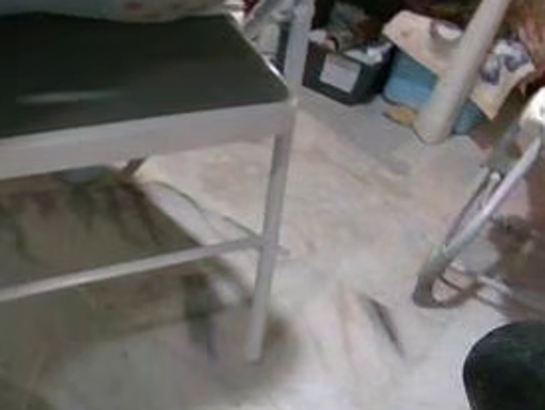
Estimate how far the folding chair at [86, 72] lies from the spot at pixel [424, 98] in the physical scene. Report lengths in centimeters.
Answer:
Close to 103.0 centimeters.
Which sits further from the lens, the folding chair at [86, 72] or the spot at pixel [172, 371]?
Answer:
The spot at pixel [172, 371] is the more distant one.
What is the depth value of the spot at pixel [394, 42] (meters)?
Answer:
1.695 meters.
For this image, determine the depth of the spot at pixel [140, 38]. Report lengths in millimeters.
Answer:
The camera is 886 millimeters from the spot at pixel [140, 38].
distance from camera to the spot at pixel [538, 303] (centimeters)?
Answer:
I'd say 136.8 centimeters.
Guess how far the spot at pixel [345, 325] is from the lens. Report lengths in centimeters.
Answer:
Approximately 120.5 centimeters.
